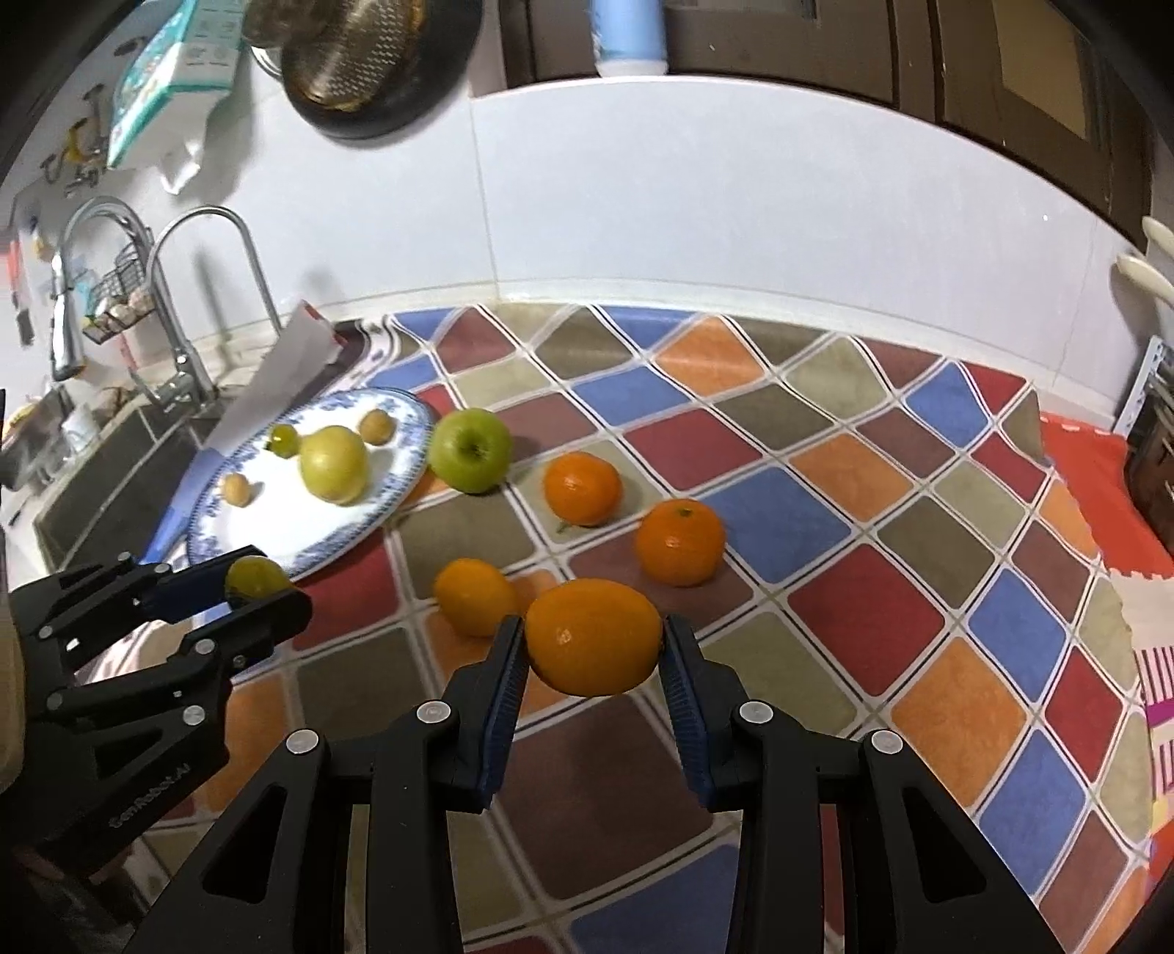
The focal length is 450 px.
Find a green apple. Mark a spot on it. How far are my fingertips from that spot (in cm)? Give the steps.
Where the fingertips would meet: at (597, 629), depth ≈ 12.9 cm
Green apple: at (469, 449), depth ≈ 24.1 cm
Forward = object depth - fingertip depth = 24.1 - 12.9 = 11.2 cm
Right of the fingertips ≈ -6.9 cm
Down from the fingertips ≈ -6.7 cm
Straight-line distance = √(forward² + right² + down²) = √(11.2² + (-6.9)² + (-6.7)²) = 14.8 cm
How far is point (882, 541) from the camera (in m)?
0.218
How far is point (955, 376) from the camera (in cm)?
28.6
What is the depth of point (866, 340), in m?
0.306
